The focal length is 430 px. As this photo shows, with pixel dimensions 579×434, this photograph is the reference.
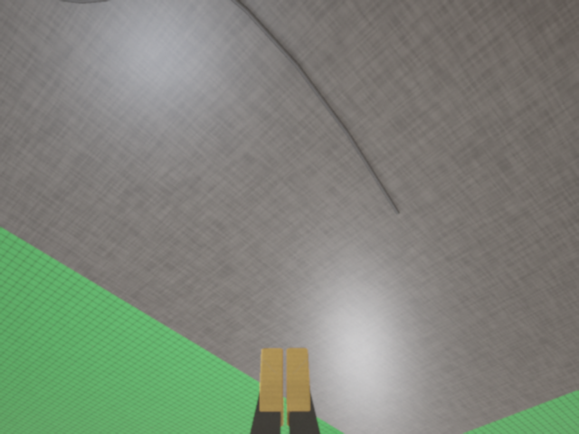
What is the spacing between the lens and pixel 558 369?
0.473 metres

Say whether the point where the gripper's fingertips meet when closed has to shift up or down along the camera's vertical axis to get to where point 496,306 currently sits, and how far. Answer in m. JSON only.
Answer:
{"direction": "down", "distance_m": 0.041}

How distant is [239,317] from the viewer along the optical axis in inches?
17.24

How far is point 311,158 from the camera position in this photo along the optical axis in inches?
12.91

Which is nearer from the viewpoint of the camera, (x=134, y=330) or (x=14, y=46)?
(x=14, y=46)

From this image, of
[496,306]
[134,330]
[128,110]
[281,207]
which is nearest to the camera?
[128,110]

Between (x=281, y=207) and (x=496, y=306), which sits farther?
(x=496, y=306)

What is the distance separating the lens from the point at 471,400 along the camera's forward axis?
0.514 metres

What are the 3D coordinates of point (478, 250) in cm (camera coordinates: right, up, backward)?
(16.7, -2.9, -37.6)

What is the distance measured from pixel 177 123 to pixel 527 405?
20.35 inches

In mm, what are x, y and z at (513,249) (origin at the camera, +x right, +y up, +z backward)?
(197, -28, -374)

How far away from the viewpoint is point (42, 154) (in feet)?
1.090

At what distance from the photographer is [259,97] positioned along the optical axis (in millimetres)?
300

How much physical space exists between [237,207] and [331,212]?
7.9 cm

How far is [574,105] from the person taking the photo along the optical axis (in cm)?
29.7

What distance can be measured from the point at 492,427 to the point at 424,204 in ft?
6.275

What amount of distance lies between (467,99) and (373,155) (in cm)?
7.5

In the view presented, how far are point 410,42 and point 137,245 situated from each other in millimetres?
278

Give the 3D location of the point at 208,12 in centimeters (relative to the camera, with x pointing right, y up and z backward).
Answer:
(-5.1, 12.9, -26.9)

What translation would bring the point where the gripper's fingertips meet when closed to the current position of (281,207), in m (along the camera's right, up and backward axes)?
(-0.005, 0.054, -0.214)

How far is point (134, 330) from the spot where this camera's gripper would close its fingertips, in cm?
153.8

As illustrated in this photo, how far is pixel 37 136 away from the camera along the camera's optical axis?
324mm

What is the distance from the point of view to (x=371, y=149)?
0.322 meters

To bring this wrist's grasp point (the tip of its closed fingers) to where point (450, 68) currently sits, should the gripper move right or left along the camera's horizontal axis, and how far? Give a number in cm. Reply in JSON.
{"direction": "right", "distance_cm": 11.0}

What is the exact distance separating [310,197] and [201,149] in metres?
0.095

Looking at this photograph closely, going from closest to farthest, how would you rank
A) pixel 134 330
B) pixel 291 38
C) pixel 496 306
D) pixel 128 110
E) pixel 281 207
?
1. pixel 291 38
2. pixel 128 110
3. pixel 281 207
4. pixel 496 306
5. pixel 134 330
